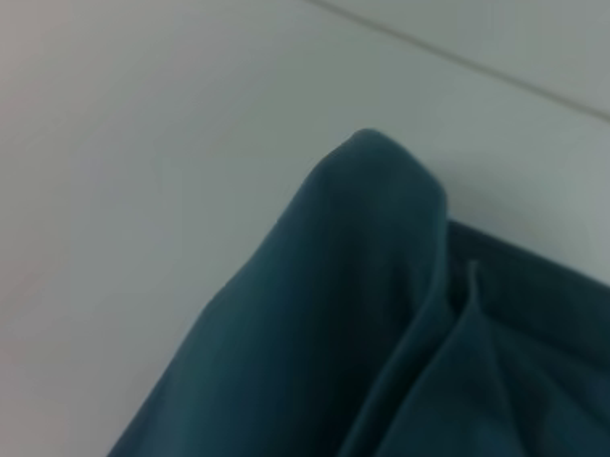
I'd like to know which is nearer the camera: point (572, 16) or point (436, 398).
In this photo, of point (572, 16) and point (436, 398), the one closer to the camera is point (436, 398).
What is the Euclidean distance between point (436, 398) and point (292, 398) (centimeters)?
In the real scene, point (436, 398) and point (292, 398) are separated by 3.7 centimetres, point to point.
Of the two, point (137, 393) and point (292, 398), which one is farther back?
Between point (137, 393) and point (292, 398), the more distant from the lens is point (137, 393).
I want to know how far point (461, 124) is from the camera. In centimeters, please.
Looking through the camera, point (461, 124) is about 35.3 centimetres away.
